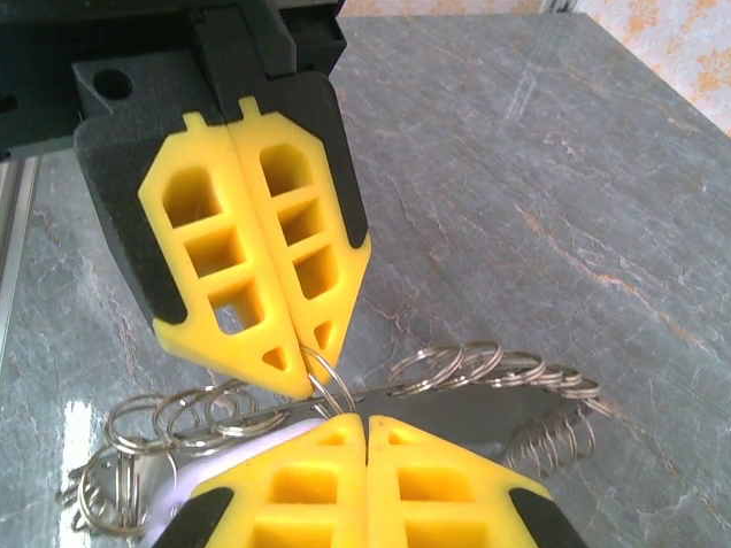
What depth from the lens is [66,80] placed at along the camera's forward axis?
87mm

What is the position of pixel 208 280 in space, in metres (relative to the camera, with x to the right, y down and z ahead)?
(-0.031, 0.001, 0.089)

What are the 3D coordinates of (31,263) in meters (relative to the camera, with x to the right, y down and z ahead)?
(-0.233, -0.007, 0.312)

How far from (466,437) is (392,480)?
228mm

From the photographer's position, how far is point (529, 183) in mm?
420

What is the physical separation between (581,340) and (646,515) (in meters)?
0.113

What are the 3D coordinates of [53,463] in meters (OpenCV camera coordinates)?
(-0.167, 0.102, 0.241)

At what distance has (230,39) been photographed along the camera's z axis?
8.8cm

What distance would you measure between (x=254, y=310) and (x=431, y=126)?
399 millimetres

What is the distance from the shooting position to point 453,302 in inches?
13.03

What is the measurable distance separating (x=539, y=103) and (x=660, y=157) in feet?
0.458

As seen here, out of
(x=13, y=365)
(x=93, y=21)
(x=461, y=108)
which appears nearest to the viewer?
(x=93, y=21)

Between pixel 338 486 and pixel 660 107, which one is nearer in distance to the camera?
pixel 338 486

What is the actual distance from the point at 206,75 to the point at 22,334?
27.8cm

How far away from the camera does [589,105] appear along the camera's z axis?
20.31 inches

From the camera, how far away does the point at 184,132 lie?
85mm

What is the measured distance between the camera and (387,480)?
66mm

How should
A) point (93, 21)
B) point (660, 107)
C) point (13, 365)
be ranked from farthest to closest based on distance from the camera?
1. point (660, 107)
2. point (13, 365)
3. point (93, 21)

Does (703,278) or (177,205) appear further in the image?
(703,278)

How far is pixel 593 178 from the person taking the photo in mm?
436

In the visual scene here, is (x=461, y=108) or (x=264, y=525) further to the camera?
(x=461, y=108)

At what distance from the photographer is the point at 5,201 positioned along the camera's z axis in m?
0.341

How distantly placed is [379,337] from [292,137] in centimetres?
22.5
